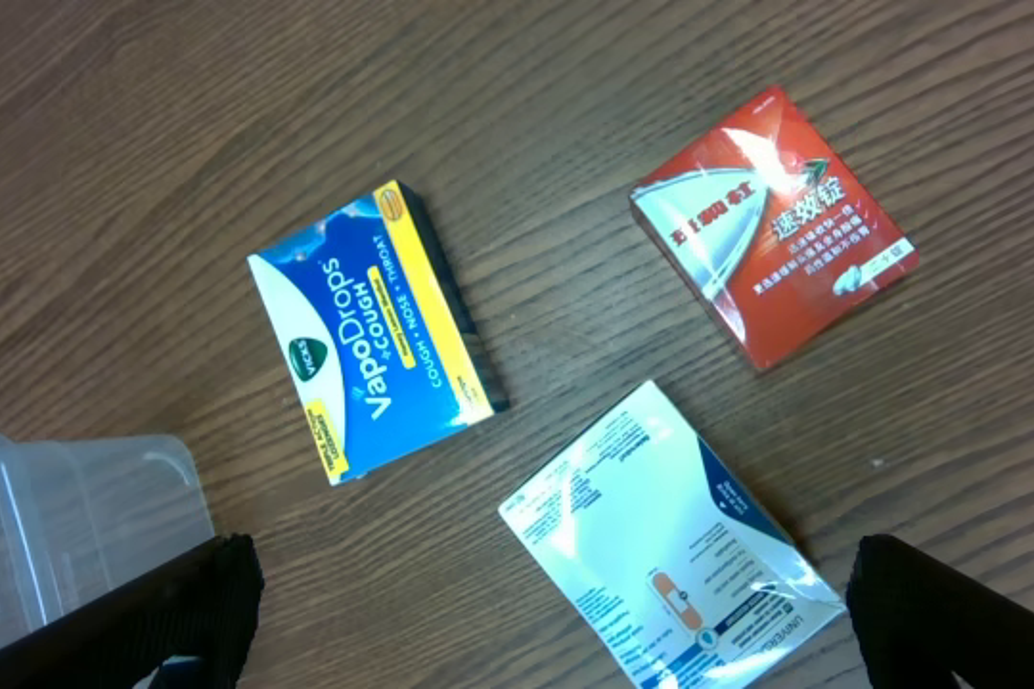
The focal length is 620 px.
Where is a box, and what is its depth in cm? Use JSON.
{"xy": [370, 318], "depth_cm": 26.8}
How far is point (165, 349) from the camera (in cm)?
32.4
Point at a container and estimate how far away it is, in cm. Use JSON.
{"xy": [67, 515], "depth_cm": 22.2}
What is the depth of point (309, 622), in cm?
30.0
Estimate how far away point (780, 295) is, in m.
0.233
